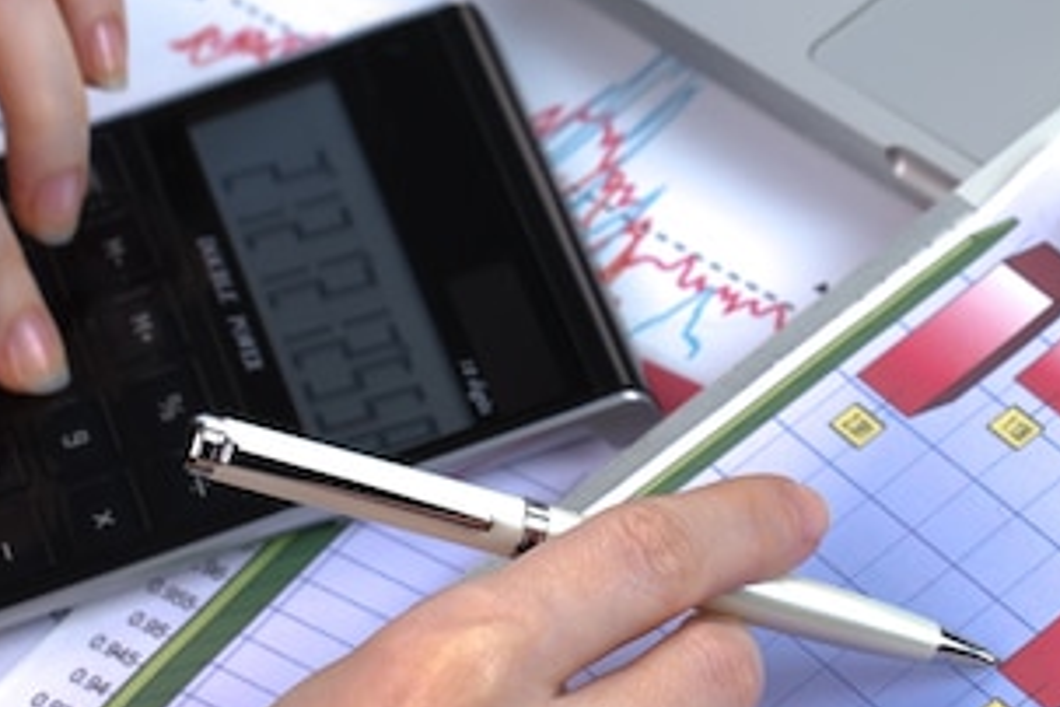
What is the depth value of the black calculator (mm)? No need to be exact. Around 684 millimeters
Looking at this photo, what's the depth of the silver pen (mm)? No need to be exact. Around 621 millimeters
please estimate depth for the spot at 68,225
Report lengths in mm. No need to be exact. Around 710 millimeters
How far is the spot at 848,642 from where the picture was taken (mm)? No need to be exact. Around 630 millimeters
